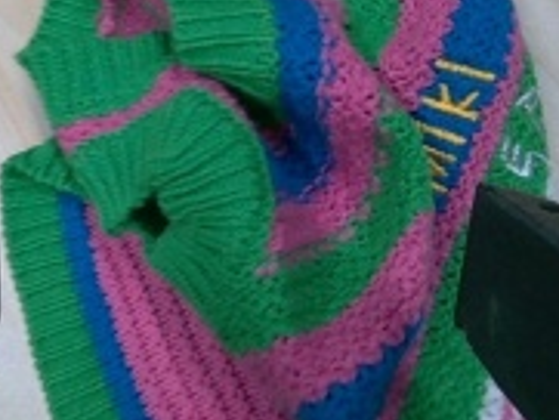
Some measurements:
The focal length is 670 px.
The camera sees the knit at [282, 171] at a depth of 15 cm.
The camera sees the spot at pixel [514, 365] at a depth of 9 cm.
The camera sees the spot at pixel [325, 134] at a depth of 15 cm.
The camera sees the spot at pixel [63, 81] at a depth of 17 cm.
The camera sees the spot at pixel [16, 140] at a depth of 19 cm.
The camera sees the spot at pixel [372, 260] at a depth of 14 cm.
